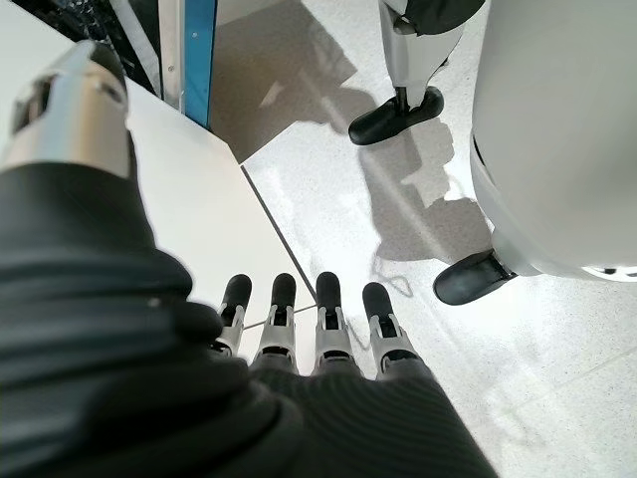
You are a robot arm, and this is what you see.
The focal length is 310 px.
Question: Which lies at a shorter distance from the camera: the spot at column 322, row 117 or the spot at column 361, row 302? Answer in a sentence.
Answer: The nearer to the camera, of the spot at column 322, row 117 and the spot at column 361, row 302, is the spot at column 361, row 302.

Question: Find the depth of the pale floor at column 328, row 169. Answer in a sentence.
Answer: The estimated depth of the pale floor at column 328, row 169 from the camera is 64.2 cm.

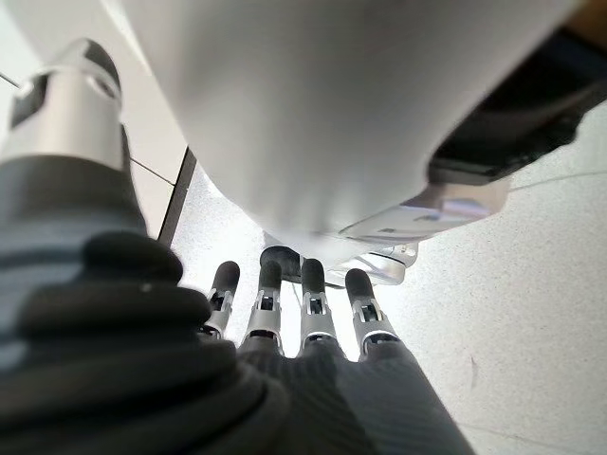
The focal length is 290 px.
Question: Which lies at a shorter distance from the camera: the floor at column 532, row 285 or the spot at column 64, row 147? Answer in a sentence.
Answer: The nearer to the camera, of the floor at column 532, row 285 and the spot at column 64, row 147, is the spot at column 64, row 147.

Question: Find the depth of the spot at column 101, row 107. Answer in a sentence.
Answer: The estimated depth of the spot at column 101, row 107 from the camera is 7.2 cm.

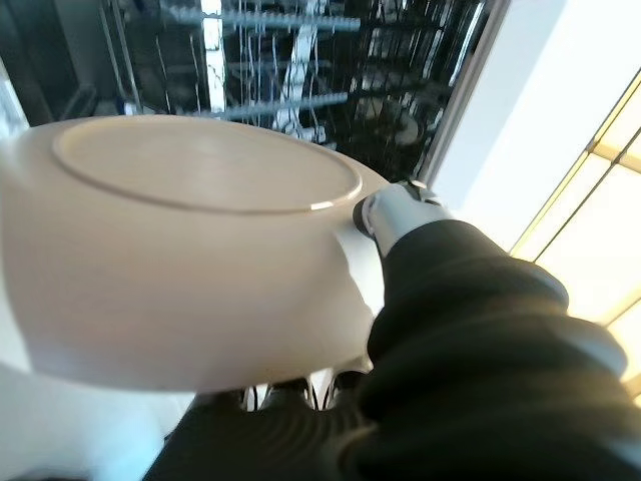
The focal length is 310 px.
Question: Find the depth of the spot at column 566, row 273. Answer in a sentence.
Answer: The estimated depth of the spot at column 566, row 273 from the camera is 81.0 cm.

